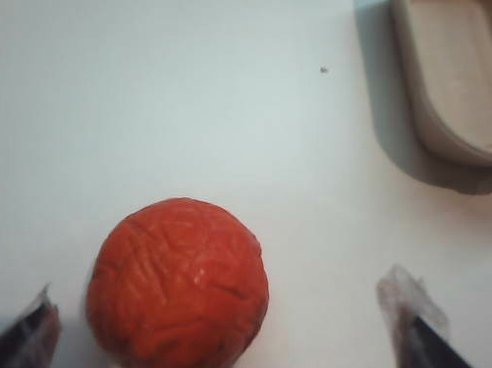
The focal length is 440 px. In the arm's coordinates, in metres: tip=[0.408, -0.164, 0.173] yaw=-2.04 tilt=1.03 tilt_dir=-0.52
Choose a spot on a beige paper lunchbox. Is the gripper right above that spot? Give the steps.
Beige paper lunchbox: pixel (482, 32)
Going straight down, the gripper lands at: (217, 354)
Offset right in the image ≈ 0.181 m
Offset up in the image ≈ 0.230 m
Image right, in the arm's axes = (cos(yaw), sin(yaw)) = (cos(-2.04), sin(-2.04)) = (-0.452, -0.892)
Image up, in the arm's axes = (-sin(yaw), cos(yaw)) = (0.892, -0.452)
Move = offset right × image right + offset up × image up = 0.181 × (-0.452, -0.892) + 0.230 × (0.892, -0.452) = (0.123, -0.265) m
Goal = tip + move = (0.408, -0.164) + (0.123, -0.265) = (0.531, -0.429) m
Length of the move = √(0.123² + (-0.265)²) = 0.292 m
Lined up (within 0.02 m)? 0.292 ≥ 0.02, so no
